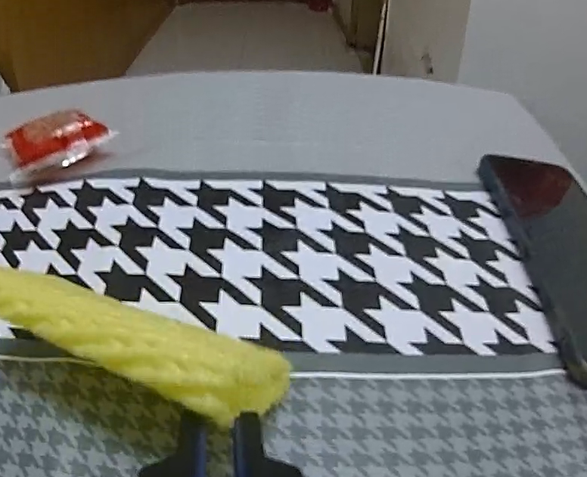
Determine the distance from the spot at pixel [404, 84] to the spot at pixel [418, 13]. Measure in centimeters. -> Approx. 122.1 centimeters.
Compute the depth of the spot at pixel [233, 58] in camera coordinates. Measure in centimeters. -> Approx. 238.0 centimeters.
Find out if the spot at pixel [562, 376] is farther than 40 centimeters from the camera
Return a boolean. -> False
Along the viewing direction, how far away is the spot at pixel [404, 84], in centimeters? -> Approx. 38.5 centimeters.
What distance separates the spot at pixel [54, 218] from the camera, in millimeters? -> Approx. 238 millimeters.
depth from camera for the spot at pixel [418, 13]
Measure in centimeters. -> Approx. 138.2 centimeters.
